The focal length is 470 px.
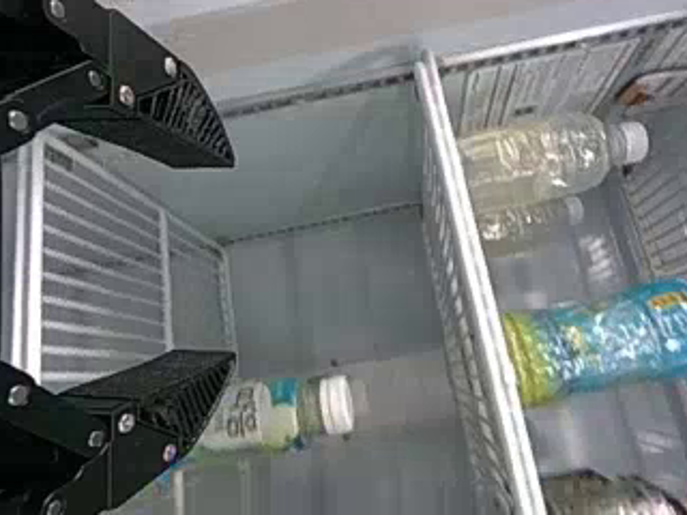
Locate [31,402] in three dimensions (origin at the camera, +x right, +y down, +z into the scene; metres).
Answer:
(-0.066, 0.031, 0.106)

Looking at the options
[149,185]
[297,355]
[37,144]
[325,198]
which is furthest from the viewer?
[297,355]

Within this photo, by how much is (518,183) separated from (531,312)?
0.093m

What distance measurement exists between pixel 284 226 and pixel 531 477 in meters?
0.462

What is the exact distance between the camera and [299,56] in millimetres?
323

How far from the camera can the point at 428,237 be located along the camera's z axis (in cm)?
59.1

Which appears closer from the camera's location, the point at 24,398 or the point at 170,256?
the point at 24,398

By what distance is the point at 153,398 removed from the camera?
0.141 m

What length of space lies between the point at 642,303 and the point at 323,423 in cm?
23.6

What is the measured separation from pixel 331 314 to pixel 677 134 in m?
0.471

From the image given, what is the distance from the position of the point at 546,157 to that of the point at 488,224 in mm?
134

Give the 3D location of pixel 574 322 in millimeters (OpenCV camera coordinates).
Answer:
(157, 45, 302)

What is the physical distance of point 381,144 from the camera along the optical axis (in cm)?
45.7

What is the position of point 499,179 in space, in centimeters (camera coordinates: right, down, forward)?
(11.1, -5.6, 32.2)

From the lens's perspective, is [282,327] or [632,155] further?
[282,327]

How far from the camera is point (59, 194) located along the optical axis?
0.376 metres

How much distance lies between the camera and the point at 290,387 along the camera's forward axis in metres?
0.337

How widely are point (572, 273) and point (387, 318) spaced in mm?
258

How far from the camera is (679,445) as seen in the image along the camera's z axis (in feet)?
1.748

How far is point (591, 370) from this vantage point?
0.951ft

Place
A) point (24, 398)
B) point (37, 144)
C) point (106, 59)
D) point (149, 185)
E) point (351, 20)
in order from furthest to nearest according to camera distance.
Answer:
point (149, 185) > point (37, 144) > point (351, 20) > point (106, 59) > point (24, 398)

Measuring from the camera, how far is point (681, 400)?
1.772 feet

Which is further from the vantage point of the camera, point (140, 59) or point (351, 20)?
point (351, 20)
